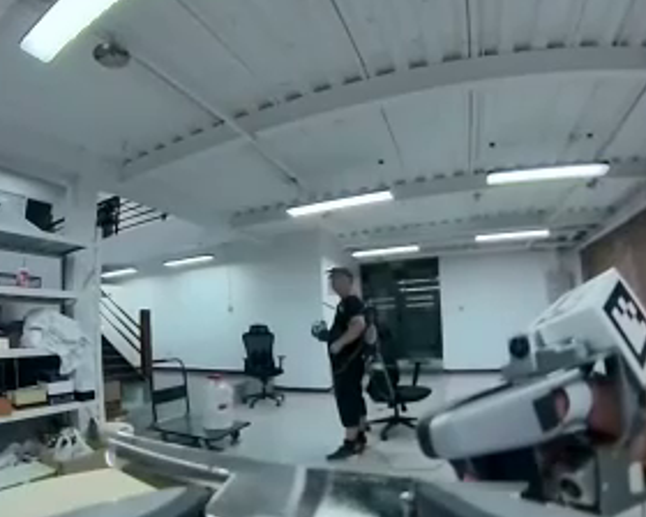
Query: the spot at pixel [234, 201] vs the spot at pixel [381, 42], which is further away
Tell me briefly.
Result: The spot at pixel [234, 201], I'd say.
Query: Is it the spot at pixel [515, 347] or the spot at pixel [571, 245] that's farther from the camera? Tell me briefly.
Result: The spot at pixel [571, 245].
Query: Which is farther from the spot the photo was taken from, the spot at pixel [425, 135] or the spot at pixel [84, 285]? Tell me briefly.
Result: Probably the spot at pixel [425, 135].
Query: What is the depth value of the spot at pixel [155, 93]? Answer in a sentence.
Result: I'd estimate 2.3 m.
